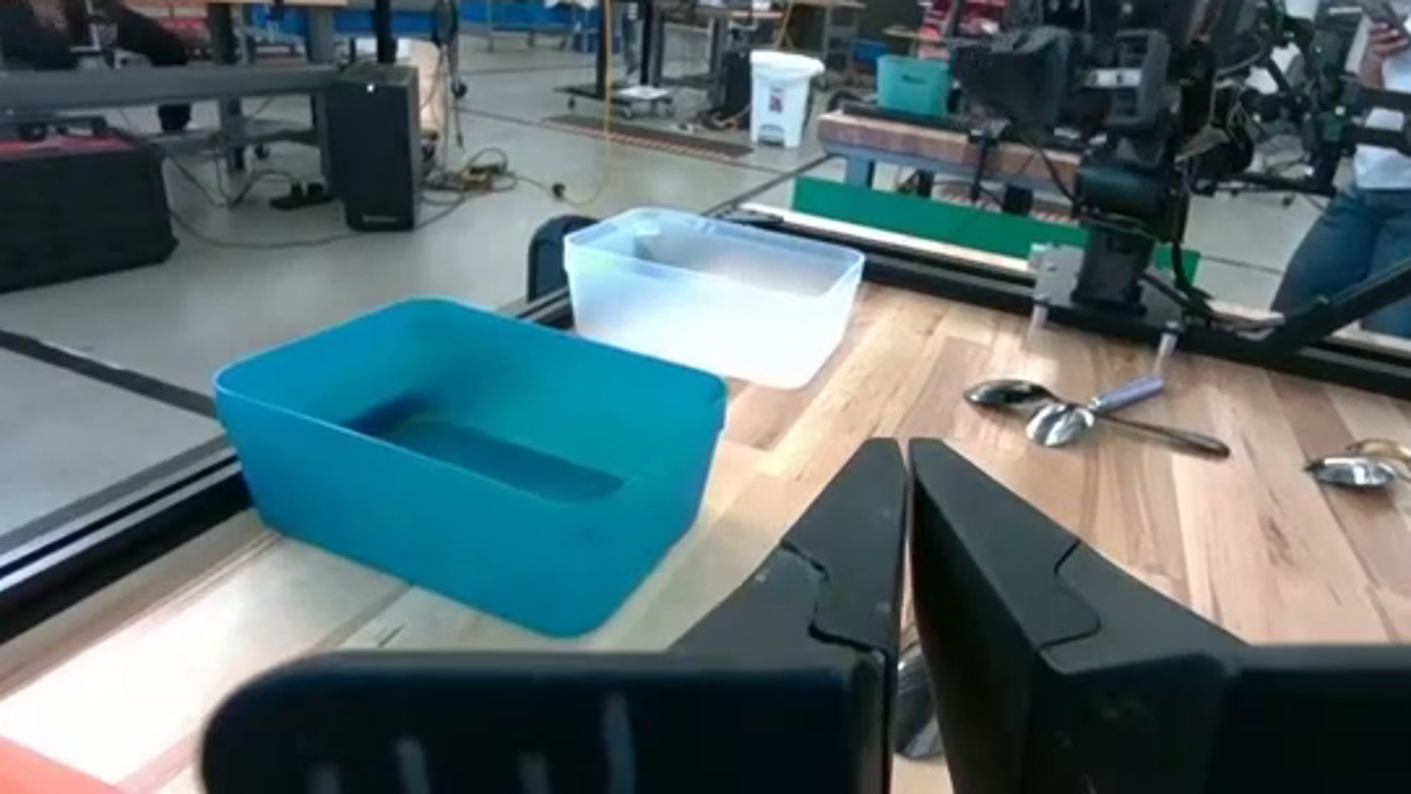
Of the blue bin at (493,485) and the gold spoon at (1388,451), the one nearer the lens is the blue bin.
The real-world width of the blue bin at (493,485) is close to 20 cm.
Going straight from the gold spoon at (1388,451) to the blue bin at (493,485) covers 58 cm.
